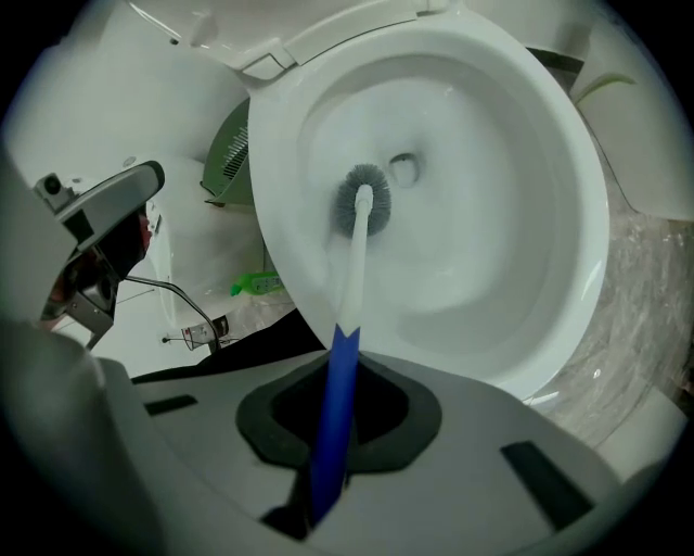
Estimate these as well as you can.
The depth of point (316,292) is 14.0 cm.
Of point (352,315) and point (433,153), the shallower in depth is point (352,315).
For point (319,142) versus point (255,192), the deeper object is point (319,142).
In this image, the depth of point (467,184) is roughly 20.7 cm.
The camera sees point (426,264) at a depth of 23.6 cm.
The distance separating point (316,292) and point (352,315) is roughly 4.7 cm.
